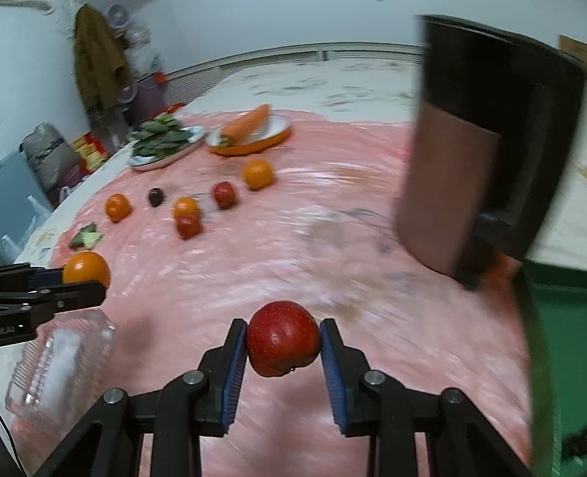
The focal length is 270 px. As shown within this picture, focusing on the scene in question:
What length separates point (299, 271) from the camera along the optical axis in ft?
0.828

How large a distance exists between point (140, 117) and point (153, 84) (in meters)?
0.311

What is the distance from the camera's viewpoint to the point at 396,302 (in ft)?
0.717

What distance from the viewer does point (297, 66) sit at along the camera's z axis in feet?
3.667

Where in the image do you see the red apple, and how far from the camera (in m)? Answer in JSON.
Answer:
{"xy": [283, 339], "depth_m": 0.098}

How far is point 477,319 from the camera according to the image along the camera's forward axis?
0.192 metres

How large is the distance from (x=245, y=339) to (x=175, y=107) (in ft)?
7.050

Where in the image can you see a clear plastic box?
(57,365)

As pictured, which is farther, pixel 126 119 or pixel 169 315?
pixel 126 119

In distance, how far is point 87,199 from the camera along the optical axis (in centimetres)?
48.0

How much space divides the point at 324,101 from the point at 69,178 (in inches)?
60.17

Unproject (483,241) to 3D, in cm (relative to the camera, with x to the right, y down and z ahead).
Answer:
(17.3, 0.0, 20.3)

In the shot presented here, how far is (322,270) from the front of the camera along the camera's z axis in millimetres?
250

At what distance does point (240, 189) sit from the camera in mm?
384

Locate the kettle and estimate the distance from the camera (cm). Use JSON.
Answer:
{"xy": [476, 149], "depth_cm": 16.5}

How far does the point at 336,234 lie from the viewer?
285mm

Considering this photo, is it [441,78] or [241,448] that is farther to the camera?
[441,78]

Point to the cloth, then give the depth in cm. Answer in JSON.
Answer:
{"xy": [291, 246], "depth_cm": 27.8}

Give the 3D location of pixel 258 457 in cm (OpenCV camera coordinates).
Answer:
(-2.1, 13.8, 12.9)

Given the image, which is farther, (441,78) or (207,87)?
(207,87)

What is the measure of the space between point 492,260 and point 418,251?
0.278 feet
